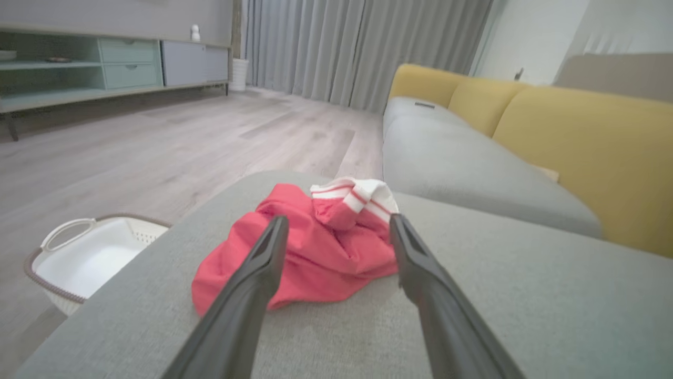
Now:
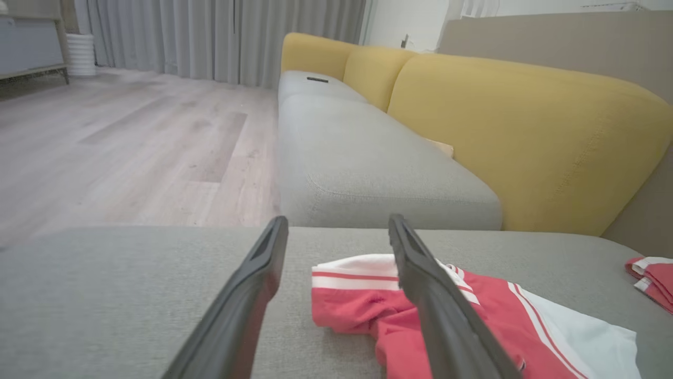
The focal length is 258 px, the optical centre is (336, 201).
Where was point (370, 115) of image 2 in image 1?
[475, 137]
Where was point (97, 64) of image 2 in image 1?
[246, 83]
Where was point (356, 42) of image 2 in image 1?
[466, 73]
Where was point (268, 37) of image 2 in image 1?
[381, 67]
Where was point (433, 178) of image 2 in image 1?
[531, 191]
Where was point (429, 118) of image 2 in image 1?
[536, 146]
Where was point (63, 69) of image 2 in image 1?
[225, 84]
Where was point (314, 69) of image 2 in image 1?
[422, 96]
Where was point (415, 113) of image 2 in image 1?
[521, 141]
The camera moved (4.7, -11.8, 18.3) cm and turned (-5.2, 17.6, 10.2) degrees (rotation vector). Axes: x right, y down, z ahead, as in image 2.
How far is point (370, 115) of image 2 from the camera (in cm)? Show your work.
Same point in image 1: (475, 137)
Lens distortion: small
Corrected for the turn = (475, 137) rotated by (5.2, -17.6, -10.2) degrees = (374, 104)
Parallax in y = 104 - 115 = -11 px
Pixels from centre = 104 - 201 = -97 px
Depth = (focal length * move down - pixels from centre * move ahead) / parallax = (258 * (-11.8) - (-97) * 18.3) / (-11) = (-3044.4 - (-1775.1)) / (-11) = -1269.3 / (-11) = 115.4 cm
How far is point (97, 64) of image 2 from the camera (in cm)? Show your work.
Same point in image 1: (246, 83)
Lens distortion: too large to triangulate
Estimated depth: about 281.2 cm
